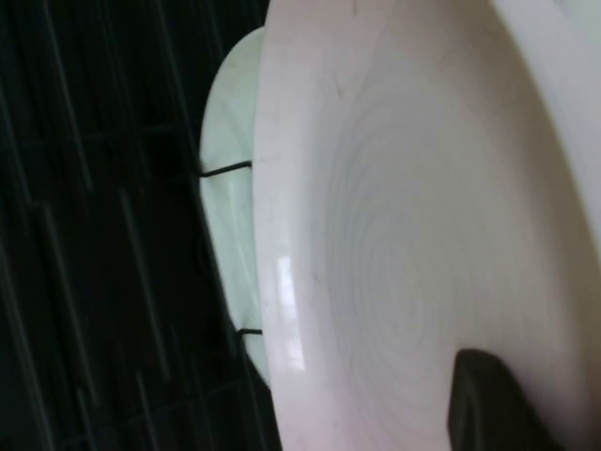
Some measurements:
Query: Is the distance from the camera to pixel (515, 390) greater than the distance to pixel (16, 291)? Return JSON.
Result: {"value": false}
Query: How far into the scene is pixel (85, 19), counting from the camera in mm? Return JSON.
Result: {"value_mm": 297}
Query: Please tell me the depth of pixel (149, 214) as seen from the camera. Use mm. Return JSON.
Result: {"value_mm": 308}
Query: What's the camera's distance to pixel (137, 129) in mm? Return JSON.
Result: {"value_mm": 307}
